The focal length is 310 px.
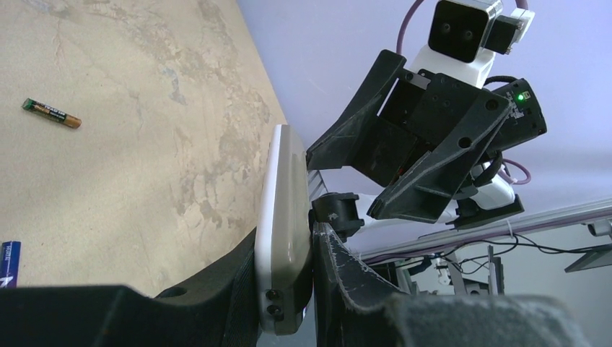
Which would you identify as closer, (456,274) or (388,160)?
(388,160)

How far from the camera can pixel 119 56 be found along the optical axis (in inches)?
14.84

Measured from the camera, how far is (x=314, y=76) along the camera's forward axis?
78.6 cm

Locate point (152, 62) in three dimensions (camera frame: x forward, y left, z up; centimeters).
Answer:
(42.5, 21.9, 15.7)

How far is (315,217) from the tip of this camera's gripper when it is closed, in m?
0.40

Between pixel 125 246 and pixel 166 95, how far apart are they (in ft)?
0.72

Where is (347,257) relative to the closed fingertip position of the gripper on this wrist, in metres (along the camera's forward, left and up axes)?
(-0.050, -0.020, -0.002)

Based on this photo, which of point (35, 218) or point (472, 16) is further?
point (35, 218)

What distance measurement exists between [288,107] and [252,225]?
407mm

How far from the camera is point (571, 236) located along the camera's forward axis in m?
0.75

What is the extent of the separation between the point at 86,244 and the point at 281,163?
239 mm

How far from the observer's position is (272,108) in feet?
2.41

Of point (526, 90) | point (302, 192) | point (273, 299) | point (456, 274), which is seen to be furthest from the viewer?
point (456, 274)

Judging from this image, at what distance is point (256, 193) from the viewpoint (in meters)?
0.57

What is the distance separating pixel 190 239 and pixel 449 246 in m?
0.66

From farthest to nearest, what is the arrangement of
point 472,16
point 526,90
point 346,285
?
point 526,90
point 472,16
point 346,285

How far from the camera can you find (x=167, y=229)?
36.9 centimetres

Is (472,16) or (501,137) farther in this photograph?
(501,137)

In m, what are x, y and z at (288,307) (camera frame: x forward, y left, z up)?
(0.108, 0.008, -0.046)

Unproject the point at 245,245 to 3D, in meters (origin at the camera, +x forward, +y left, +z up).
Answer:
(0.110, 0.023, -0.024)

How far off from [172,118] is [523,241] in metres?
0.84

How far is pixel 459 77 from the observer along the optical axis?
24.7cm

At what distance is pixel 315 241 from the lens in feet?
0.39

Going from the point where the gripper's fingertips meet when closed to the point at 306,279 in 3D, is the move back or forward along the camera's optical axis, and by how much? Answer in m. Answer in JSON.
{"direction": "back", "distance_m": 0.036}

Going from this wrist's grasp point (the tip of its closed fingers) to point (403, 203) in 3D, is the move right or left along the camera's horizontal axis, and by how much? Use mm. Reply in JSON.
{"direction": "right", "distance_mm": 68}

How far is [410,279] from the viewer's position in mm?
1436

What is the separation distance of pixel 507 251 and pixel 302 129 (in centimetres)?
63.1
